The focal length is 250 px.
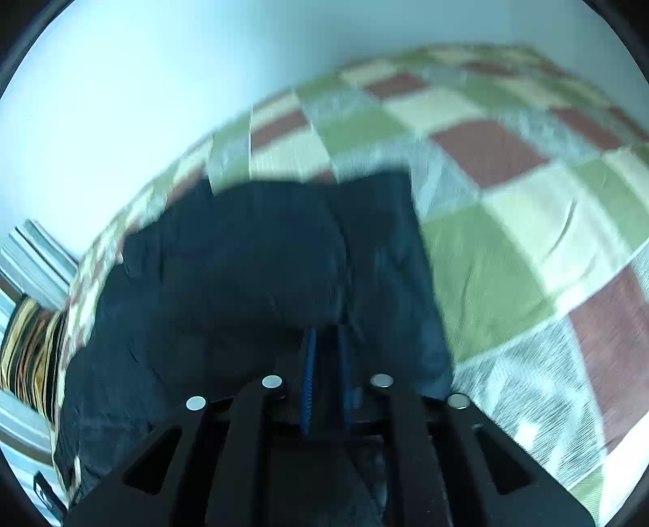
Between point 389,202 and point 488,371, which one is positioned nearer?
point 488,371

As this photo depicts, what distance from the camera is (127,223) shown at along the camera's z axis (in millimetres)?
466

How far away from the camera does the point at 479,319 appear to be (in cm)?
12.6

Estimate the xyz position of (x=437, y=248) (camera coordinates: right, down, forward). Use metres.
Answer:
(0.075, -0.016, 0.160)

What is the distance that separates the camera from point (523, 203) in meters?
0.14

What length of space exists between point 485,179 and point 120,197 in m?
0.92

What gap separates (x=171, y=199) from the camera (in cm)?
38.6

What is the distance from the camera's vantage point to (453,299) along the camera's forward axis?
14.0 centimetres

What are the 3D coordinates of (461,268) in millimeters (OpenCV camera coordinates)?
(87, -2, 146)

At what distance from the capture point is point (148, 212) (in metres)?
0.42

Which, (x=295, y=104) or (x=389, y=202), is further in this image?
(x=295, y=104)

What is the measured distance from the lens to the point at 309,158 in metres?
0.27

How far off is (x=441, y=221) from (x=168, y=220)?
0.33 metres

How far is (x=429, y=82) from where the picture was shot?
278 mm

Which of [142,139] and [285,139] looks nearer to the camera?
[285,139]

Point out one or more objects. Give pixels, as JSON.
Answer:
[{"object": "jacket", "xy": [252, 276]}]

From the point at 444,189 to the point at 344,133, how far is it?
0.15 meters

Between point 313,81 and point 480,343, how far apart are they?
0.56 m
